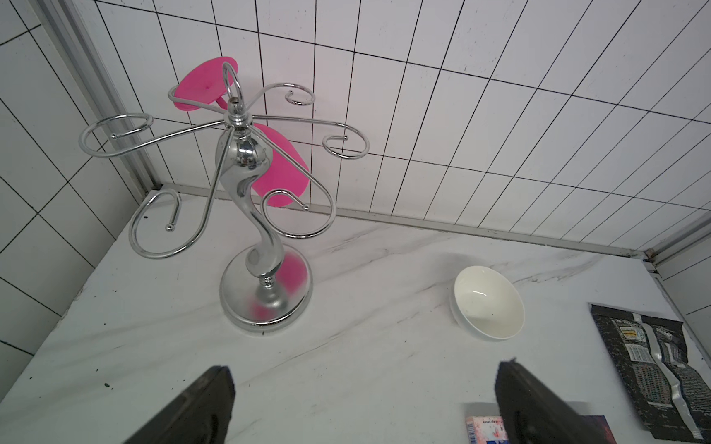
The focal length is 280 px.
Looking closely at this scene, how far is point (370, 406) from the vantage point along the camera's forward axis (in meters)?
0.394

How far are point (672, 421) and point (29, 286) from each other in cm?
95.9

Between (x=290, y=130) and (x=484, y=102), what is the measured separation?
1.058 ft

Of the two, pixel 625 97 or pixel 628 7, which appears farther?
pixel 625 97

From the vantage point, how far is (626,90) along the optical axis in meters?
0.422

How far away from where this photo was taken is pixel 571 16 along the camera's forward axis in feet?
1.169

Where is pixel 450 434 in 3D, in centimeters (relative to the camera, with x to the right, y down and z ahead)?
(13.2, 27.5, 39.0)

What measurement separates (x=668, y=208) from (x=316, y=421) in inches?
31.52

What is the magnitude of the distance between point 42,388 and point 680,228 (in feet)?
3.875

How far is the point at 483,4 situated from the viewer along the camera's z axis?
1.150 feet

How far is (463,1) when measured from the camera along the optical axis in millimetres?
349

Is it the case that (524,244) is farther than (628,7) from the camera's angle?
Yes

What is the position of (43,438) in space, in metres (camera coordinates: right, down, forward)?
(-0.358, 0.232, 0.321)

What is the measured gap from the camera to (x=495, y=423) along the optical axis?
15.63 inches

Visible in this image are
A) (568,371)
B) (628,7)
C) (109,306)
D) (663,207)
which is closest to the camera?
(628,7)

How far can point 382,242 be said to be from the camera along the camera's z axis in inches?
22.23

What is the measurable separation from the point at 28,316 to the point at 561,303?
0.863 meters

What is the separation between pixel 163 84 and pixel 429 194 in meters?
0.508

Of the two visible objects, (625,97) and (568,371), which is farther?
(568,371)

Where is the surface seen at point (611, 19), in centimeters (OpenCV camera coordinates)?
(33.1, -24.6, 35.7)

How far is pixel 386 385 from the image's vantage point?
1.355ft

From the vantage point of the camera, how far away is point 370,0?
0.351m

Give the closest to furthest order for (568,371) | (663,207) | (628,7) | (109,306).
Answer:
(628,7) → (109,306) → (568,371) → (663,207)
